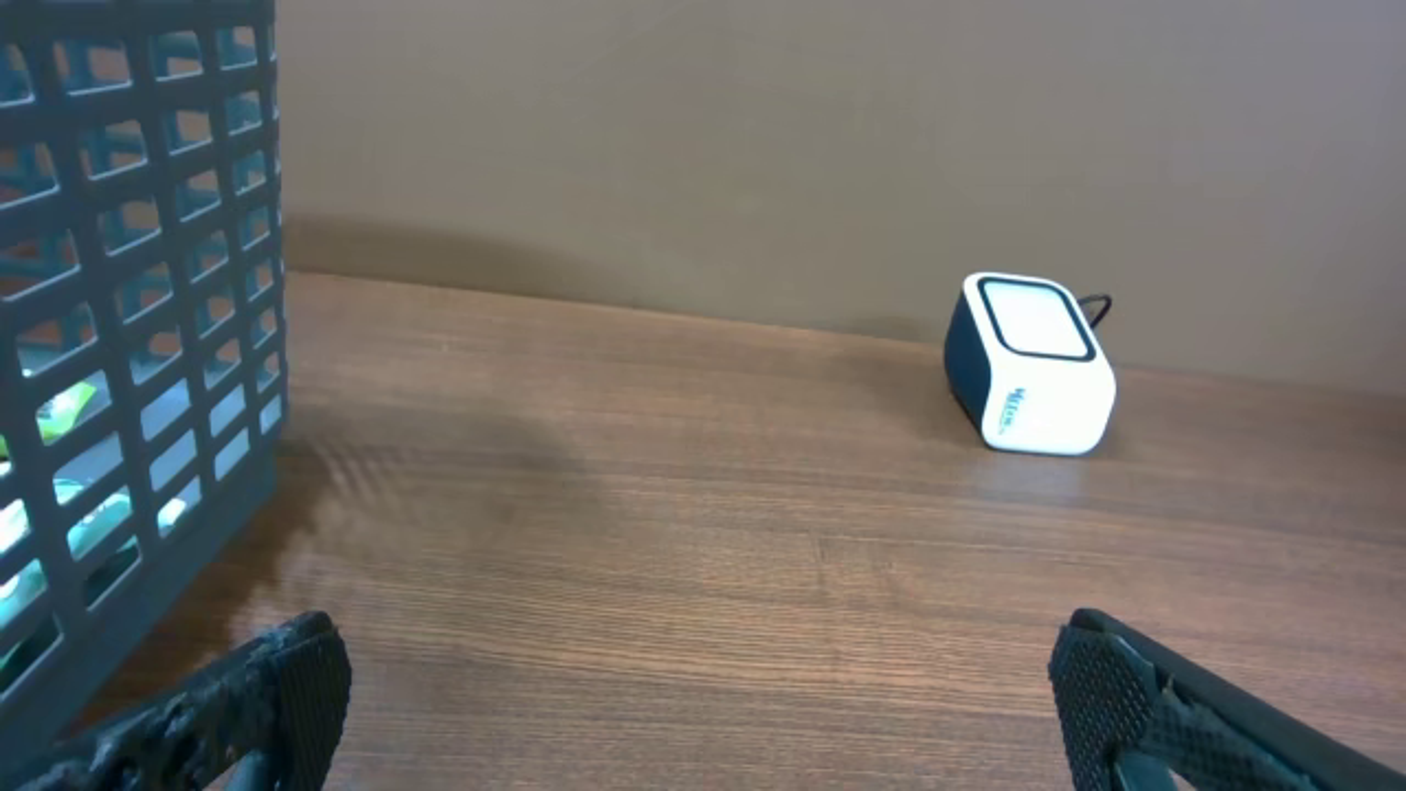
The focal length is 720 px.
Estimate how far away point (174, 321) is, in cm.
25.6
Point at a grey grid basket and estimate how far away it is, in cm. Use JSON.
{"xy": [139, 102], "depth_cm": 21.5}
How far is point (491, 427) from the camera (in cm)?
44.2
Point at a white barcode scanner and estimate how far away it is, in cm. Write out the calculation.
Location: (1027, 363)
Edge pixels: (946, 357), (1111, 370)
Size in pixels = √((1111 − 946)² + (370 − 357)²) = 166 px
Physical size ≈ 11.2 cm
Distance from the camera = focal length × physical size / size in pixels = 720 × 11.2 / 166 = 48.6 cm
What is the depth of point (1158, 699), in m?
0.073
